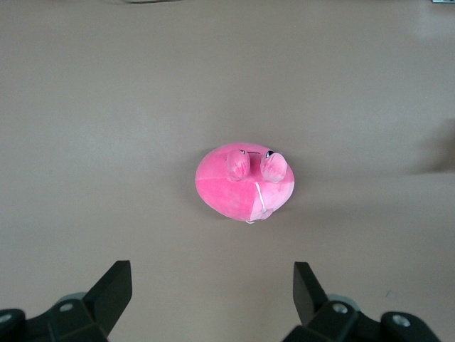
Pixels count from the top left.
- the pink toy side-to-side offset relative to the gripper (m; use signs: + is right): +0.033
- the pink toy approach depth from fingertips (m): 0.290
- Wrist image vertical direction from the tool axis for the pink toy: up
